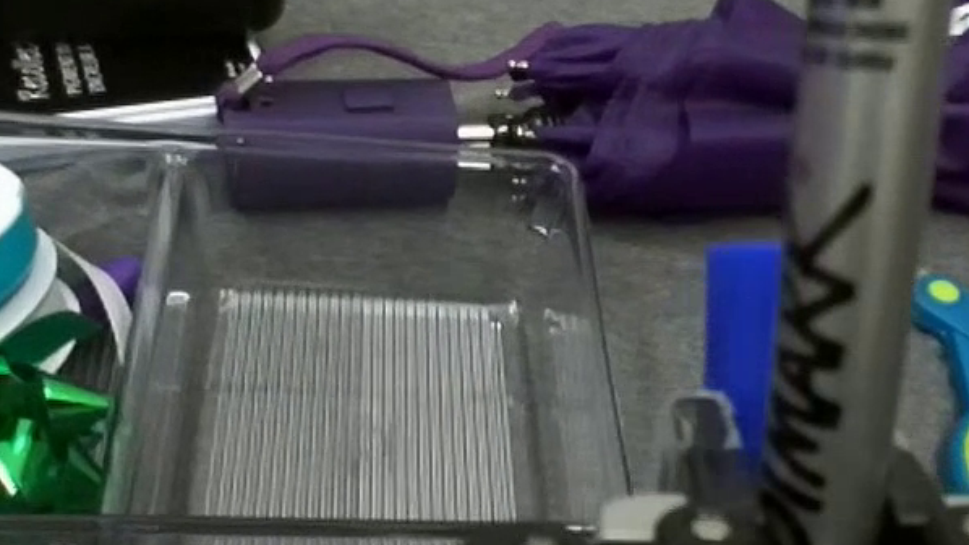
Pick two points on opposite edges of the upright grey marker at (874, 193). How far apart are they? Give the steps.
Real size ≈ 1.4 cm
Edge pixels: (787, 181), (928, 201)
Apparent size = √((928 − 787)² + (201 − 181)²) = 142 px
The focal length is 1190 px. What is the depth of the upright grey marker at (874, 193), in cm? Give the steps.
Depth = focal length × real size ÷ apparent size = 1190 × 1.4 ÷ 142 = 11.7 cm
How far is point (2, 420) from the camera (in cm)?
25.9
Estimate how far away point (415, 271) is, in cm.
37.8
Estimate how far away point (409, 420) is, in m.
0.337
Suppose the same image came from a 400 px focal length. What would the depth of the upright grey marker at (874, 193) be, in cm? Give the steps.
Depth = focal length × real size ÷ apparent size = 400 × 1.4 ÷ 142 = 3.9 cm
